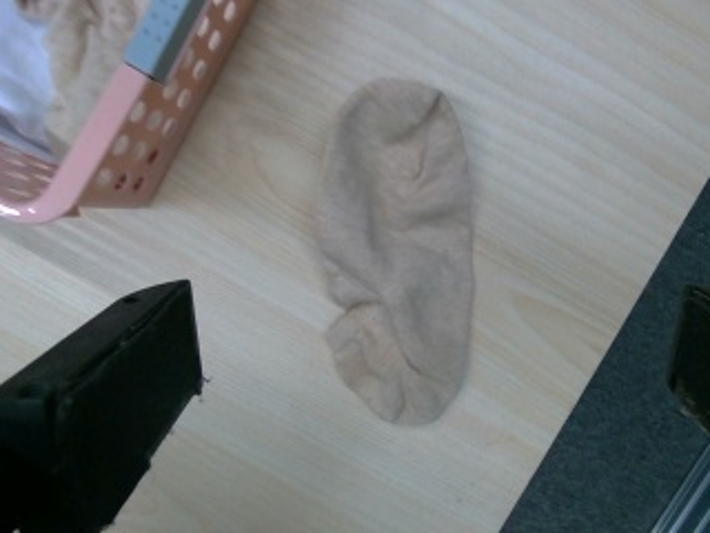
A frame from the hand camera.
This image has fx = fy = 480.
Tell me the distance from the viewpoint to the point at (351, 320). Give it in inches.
around 9.8 inches

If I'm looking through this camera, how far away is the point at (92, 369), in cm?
around 6.5 centimetres

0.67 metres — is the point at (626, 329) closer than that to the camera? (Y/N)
N

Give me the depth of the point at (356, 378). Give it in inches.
around 9.9 inches

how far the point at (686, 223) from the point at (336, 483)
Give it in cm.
around 91.6 centimetres

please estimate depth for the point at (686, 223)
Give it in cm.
around 87.6 centimetres

